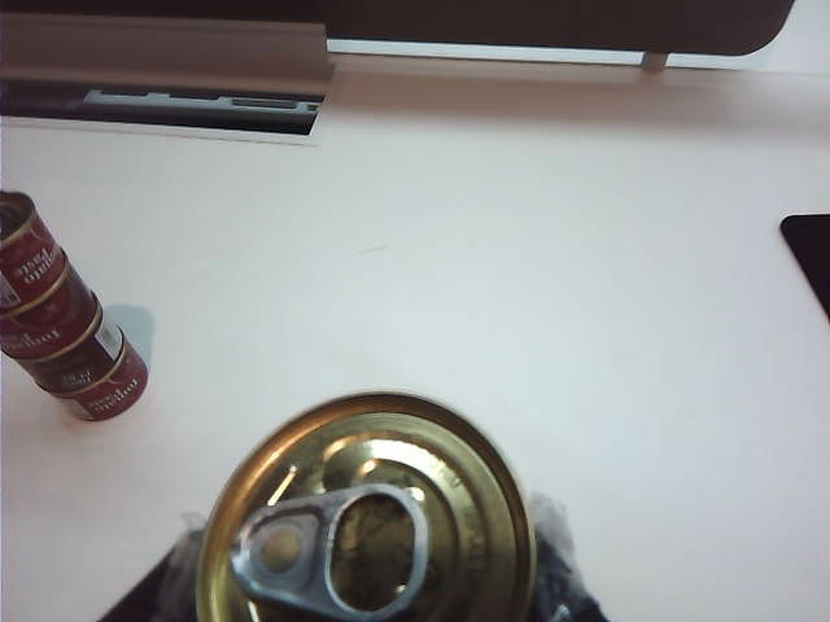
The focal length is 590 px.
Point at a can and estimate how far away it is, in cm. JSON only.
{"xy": [33, 259], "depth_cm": 28.4}
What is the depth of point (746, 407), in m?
0.366
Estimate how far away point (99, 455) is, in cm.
35.9
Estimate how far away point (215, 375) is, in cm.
39.2
